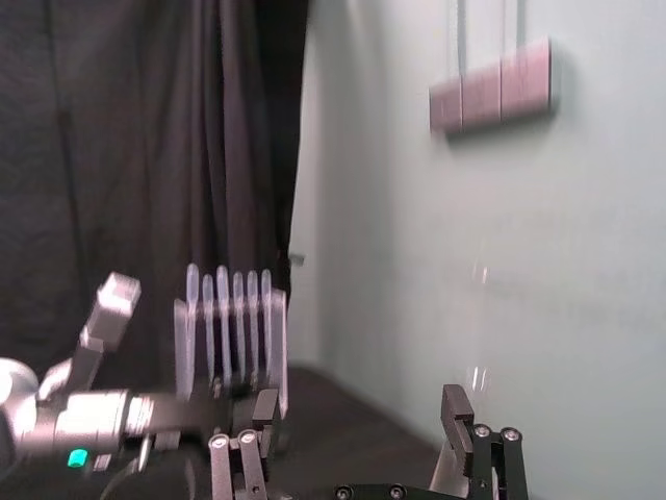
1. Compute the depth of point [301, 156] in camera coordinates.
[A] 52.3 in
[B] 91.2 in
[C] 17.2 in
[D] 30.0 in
[A]
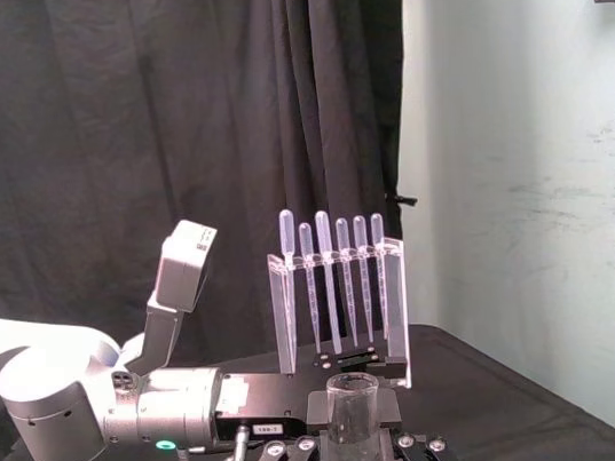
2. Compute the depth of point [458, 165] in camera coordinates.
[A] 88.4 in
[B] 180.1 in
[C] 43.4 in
[C]
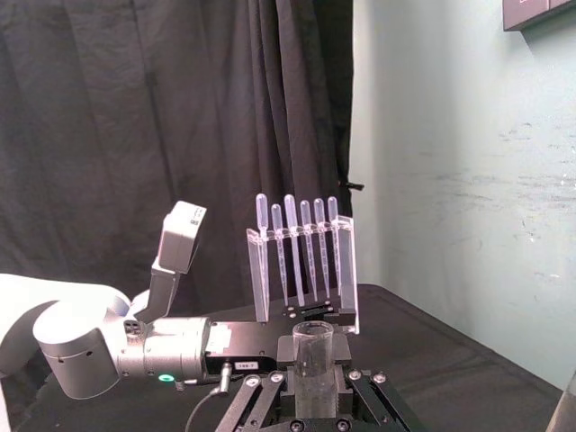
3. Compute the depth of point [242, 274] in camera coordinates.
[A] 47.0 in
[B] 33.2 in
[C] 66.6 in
[A]
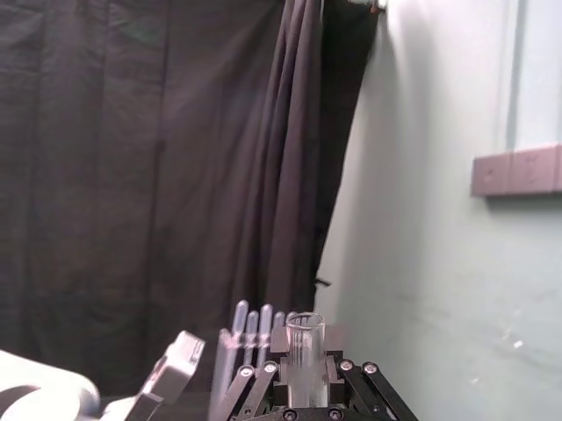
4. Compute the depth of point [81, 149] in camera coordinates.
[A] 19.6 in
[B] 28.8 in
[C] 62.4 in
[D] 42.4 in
[D]
